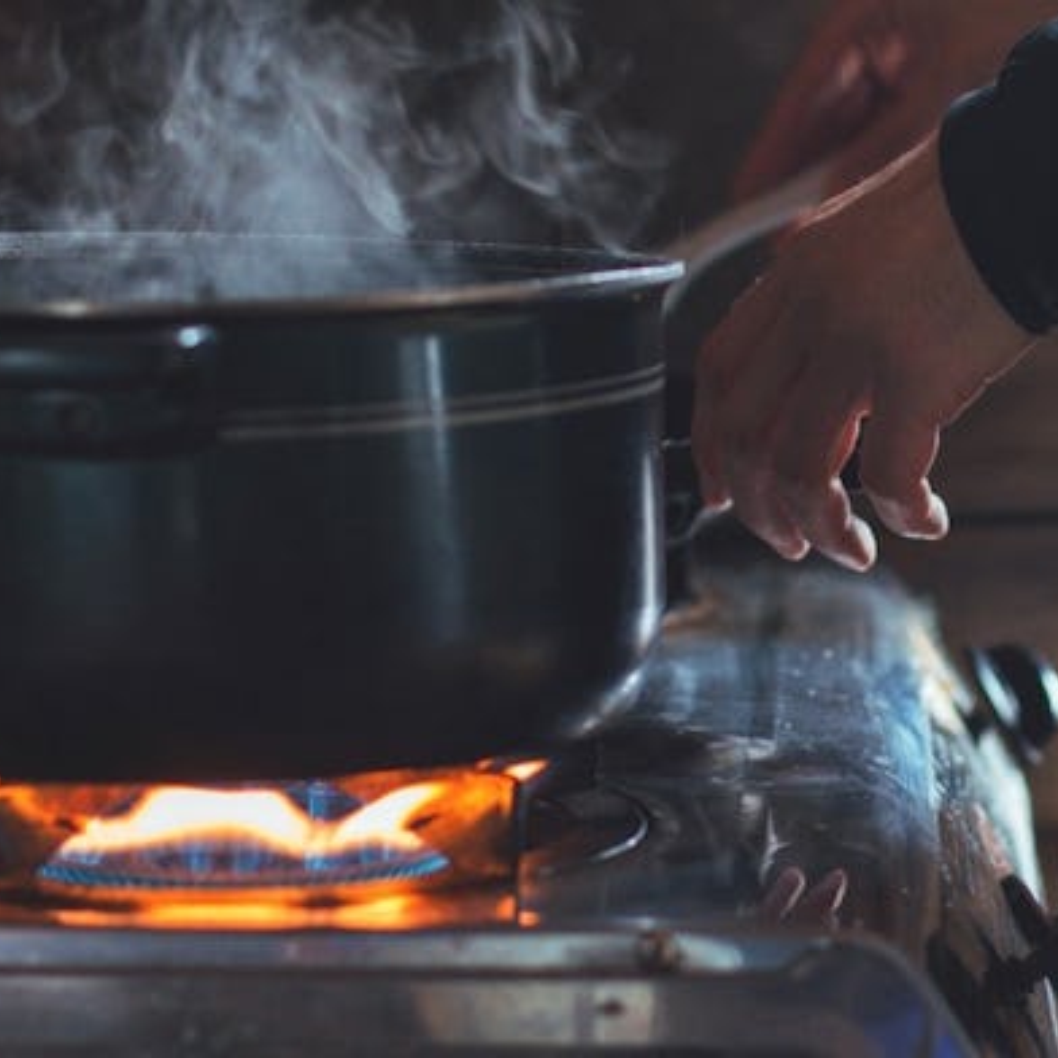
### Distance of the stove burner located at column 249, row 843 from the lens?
1.064 meters.

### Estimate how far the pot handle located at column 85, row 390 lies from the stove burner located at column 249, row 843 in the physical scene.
0.196 meters.

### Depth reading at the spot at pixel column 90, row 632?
0.969 meters.

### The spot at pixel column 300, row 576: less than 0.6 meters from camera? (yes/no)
No.

